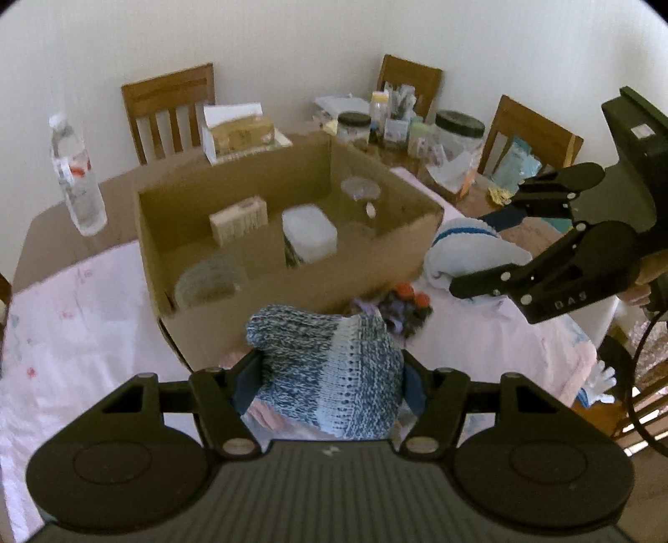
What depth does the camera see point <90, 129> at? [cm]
Around 86.1 cm.
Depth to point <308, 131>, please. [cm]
Around 71.3 cm.
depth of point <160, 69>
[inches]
Around 34.6 in.
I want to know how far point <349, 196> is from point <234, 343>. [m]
Around 0.205 m.
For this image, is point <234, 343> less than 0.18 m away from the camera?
No.
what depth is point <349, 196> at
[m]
Around 0.348 m.
